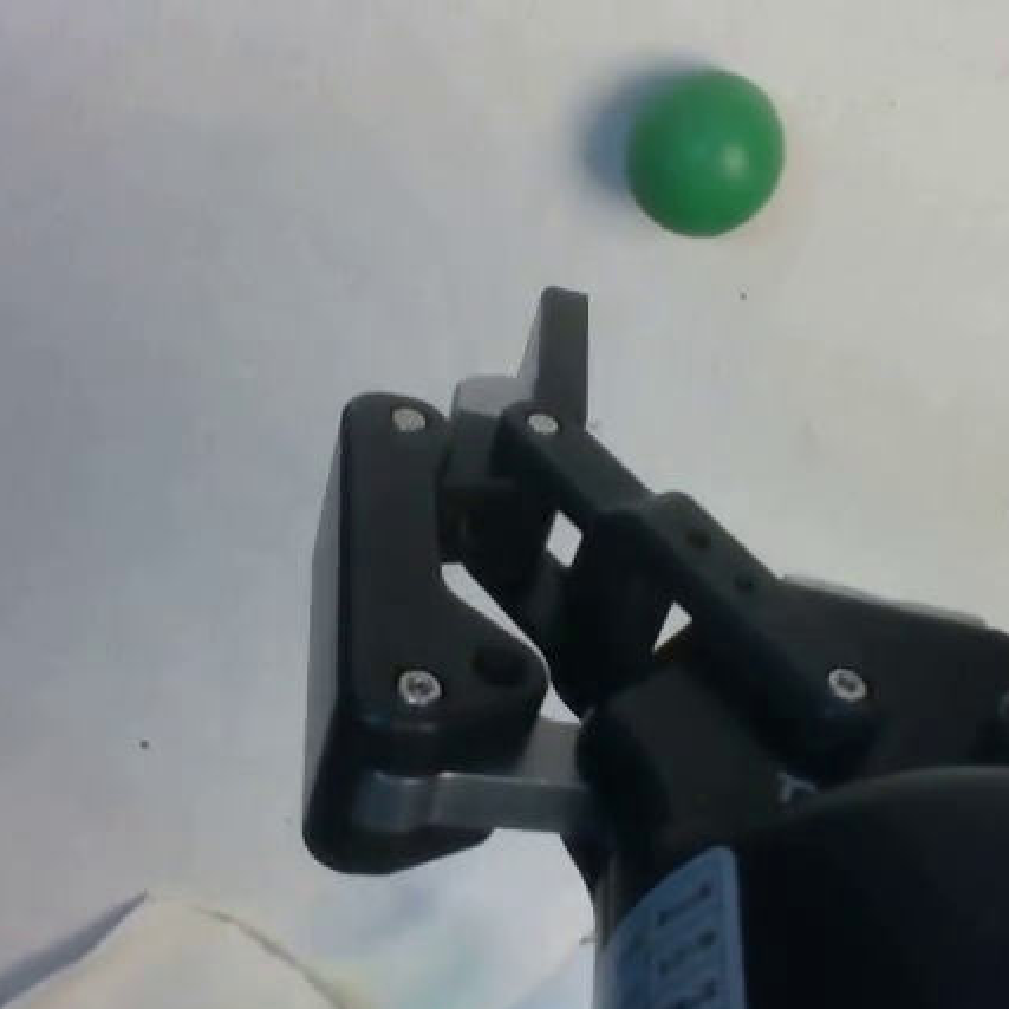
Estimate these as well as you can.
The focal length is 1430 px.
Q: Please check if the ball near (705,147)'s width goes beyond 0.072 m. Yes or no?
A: No.
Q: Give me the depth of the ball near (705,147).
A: Approximately 37.7 cm.
